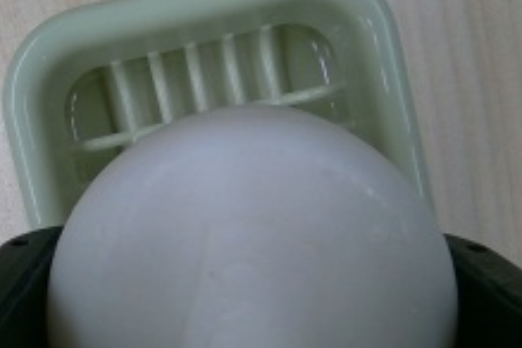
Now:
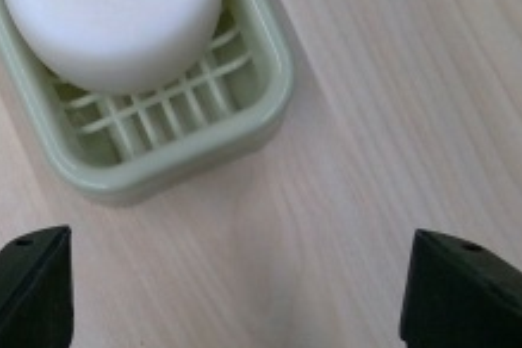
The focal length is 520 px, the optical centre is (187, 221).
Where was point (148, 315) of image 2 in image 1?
out of view
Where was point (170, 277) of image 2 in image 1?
out of view
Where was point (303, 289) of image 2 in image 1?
out of view
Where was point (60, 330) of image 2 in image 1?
on the gripper
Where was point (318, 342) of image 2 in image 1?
out of view
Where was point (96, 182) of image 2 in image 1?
out of view
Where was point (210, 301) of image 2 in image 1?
out of view
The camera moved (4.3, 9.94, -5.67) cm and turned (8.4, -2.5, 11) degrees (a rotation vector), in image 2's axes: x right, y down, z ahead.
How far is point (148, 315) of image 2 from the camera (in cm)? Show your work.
Same point in image 1: out of view, so can't triangulate
Depth by eye ~ 19.3 cm
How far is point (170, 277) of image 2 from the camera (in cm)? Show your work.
Same point in image 1: out of view, so can't triangulate
Depth by eye ~ 19.3 cm
